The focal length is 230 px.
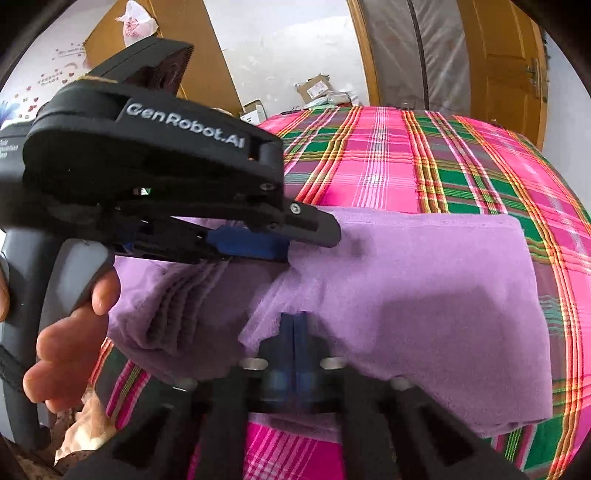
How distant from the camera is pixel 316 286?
134mm

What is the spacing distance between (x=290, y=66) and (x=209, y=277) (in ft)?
5.292

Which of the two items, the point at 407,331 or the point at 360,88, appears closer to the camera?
the point at 407,331

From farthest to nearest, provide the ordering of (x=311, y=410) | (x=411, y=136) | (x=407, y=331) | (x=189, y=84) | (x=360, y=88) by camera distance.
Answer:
(x=360, y=88) > (x=189, y=84) > (x=411, y=136) > (x=407, y=331) > (x=311, y=410)

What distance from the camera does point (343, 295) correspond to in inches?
5.00

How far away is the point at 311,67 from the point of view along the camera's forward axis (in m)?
1.084

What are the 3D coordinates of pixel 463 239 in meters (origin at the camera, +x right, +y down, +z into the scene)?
(0.122, -0.014, 0.128)

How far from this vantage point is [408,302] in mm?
115

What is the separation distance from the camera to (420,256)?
0.427 feet

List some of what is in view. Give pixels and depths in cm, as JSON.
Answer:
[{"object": "purple fleece cloth", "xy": [424, 288], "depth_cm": 11.7}, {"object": "plaid bedspread", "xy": [443, 166], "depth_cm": 22.9}]

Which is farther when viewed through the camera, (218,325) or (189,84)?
(189,84)

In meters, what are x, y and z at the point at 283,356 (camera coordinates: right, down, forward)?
(-0.004, 0.040, 0.087)

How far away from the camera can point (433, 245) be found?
13.2 centimetres

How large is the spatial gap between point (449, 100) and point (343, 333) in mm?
1972

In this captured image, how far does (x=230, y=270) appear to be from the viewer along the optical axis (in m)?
0.157

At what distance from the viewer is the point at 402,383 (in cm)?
6.6

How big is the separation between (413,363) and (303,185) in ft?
0.728

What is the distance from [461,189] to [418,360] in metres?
0.205
